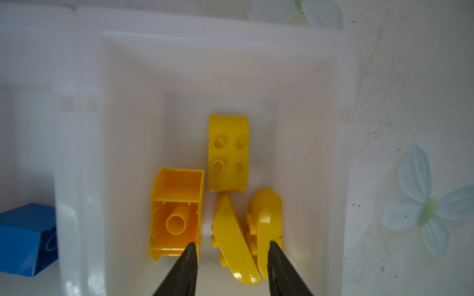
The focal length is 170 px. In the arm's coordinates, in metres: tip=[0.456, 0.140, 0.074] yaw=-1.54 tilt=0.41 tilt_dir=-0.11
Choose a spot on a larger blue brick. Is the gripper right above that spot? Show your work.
Larger blue brick: at (38, 225)
Spot straight below the gripper: (231, 222)
Error right in the picture ≈ -0.142 m
Error up in the picture ≈ -0.003 m
Picture right, in the arm's axes = (cos(yaw), sin(yaw)) = (cos(-1.54), sin(-1.54)) = (0.031, -1.000)
Picture up, in the arm's axes = (-sin(yaw), cos(yaw)) = (1.000, 0.031)
Move = error right · picture right + error up · picture up = -0.142 · (0.031, -1.000) + (-0.003) · (1.000, 0.031) = (-0.007, 0.142) m
Target = tip + move = (0.456, 0.140) + (-0.007, 0.142) = (0.449, 0.282) m
Length of the move = √((-0.007)² + 0.142²) = 0.142 m
Lined up (within 0.02 m)? 0.142 ≥ 0.02, so no
